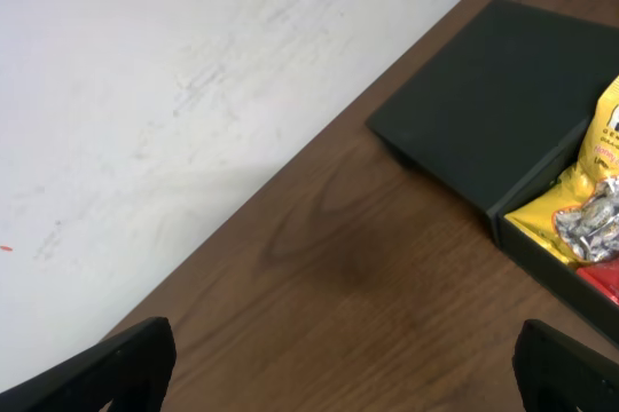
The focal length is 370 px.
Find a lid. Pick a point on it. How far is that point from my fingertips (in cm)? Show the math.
Where the fingertips would meet: pixel (336, 338), depth ≈ 9.5 cm
Lid: pixel (490, 108), depth ≈ 33.7 cm
Ahead = object depth - fingertip depth = 33.7 - 9.5 = 24.2 cm
Right of the fingertips ≈ 13.7 cm
Down from the fingertips ≈ -12.3 cm
Straight-line distance = sqrt(ahead^2 + right^2 + down^2) = sqrt(24.2^2 + 13.7^2 + (-12.3)^2) = 30.4 cm
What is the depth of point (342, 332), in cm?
39.0
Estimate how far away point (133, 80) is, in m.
0.386
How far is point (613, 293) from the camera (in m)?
0.254
